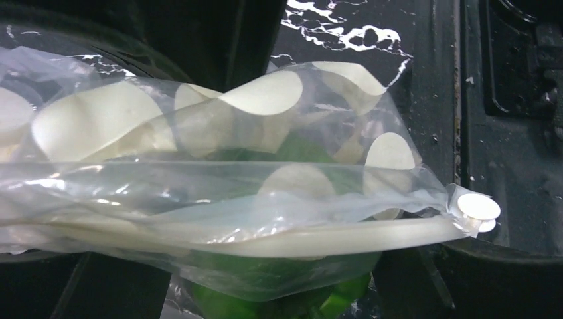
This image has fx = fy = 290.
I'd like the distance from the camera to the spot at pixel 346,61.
21 cm
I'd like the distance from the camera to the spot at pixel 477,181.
17 cm
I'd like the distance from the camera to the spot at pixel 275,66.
20 cm
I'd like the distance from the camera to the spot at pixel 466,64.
20 cm
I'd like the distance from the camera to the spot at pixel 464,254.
7 cm
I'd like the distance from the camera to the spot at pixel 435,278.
8 cm
